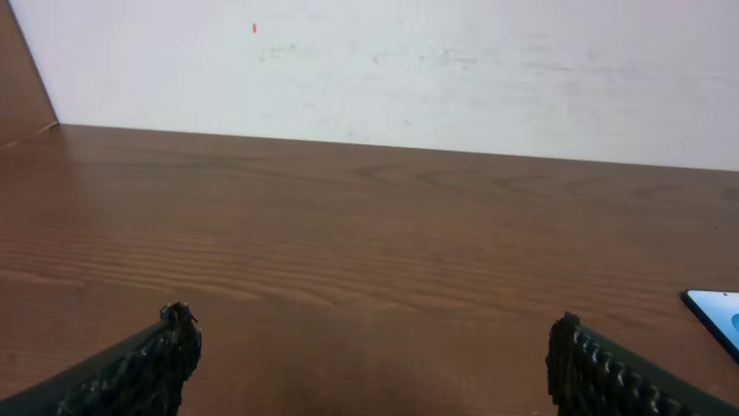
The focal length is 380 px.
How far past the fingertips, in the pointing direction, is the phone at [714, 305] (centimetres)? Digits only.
18.9
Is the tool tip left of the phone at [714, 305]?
yes
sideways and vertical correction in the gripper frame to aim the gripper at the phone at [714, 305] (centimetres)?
right: 30.5, then down: 15.1
